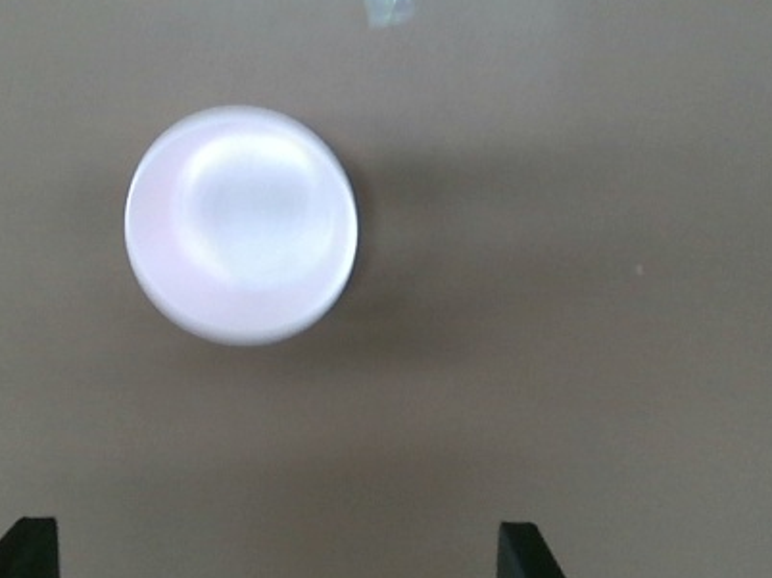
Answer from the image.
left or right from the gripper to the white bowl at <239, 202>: Left.
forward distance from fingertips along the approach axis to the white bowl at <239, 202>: 25.7 centimeters.
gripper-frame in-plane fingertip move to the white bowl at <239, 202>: 4.0 centimeters left and 6.9 centimeters up.
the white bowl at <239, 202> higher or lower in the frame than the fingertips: Higher.
